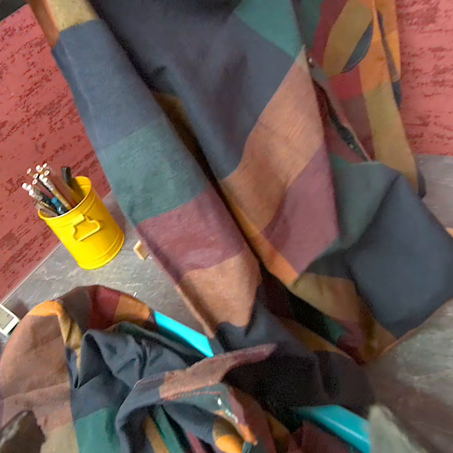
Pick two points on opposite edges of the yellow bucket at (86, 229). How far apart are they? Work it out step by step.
Real size ≈ 8.5 cm
Edges: (62, 243), (106, 208)
Apparent size = √((106 - 62)² + (243 - 208)²) = 56 px
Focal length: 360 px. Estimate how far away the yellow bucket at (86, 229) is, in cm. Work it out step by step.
Distance = focal length · real size / apparent size = 360 · 8.5 / 56 = 54.6 cm
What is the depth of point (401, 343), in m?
0.371
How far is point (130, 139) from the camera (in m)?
0.199
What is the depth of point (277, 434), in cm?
22.3
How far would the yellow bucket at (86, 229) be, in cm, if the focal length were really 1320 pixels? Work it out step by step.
Distance = focal length · real size / apparent size = 1320 · 8.5 / 56 = 200.4 cm
